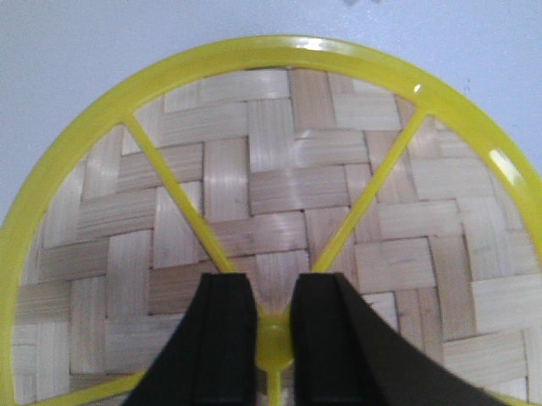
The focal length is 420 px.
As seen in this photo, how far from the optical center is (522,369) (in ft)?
0.429

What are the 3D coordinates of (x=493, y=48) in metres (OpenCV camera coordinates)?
(0.166, -0.107, 0.310)

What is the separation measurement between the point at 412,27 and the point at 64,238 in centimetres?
28.8

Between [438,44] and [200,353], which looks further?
[438,44]

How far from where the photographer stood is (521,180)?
0.488 ft

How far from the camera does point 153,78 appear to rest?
154mm

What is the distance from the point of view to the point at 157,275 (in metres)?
0.135

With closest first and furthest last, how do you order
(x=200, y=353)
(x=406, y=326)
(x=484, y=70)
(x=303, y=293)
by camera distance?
(x=200, y=353) < (x=303, y=293) < (x=406, y=326) < (x=484, y=70)

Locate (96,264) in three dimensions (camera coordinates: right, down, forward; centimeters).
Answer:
(-5.6, 2.3, 13.6)

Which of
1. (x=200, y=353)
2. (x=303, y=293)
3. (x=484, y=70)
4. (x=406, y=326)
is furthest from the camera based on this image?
(x=484, y=70)

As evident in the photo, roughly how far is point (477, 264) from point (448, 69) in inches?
8.49

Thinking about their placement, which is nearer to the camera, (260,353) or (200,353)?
(200,353)

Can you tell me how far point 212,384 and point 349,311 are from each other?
0.033 m

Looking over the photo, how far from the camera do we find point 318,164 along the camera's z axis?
145mm

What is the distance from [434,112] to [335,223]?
5.8 cm

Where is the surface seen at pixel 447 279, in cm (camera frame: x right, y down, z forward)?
(5.8, 2.8, 13.7)

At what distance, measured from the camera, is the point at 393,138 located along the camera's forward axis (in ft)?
0.492

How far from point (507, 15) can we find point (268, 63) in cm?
25.2

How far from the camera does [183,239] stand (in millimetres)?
137

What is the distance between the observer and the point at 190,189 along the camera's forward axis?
142 millimetres

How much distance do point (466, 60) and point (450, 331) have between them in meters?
0.244

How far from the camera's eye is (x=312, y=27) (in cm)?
32.5
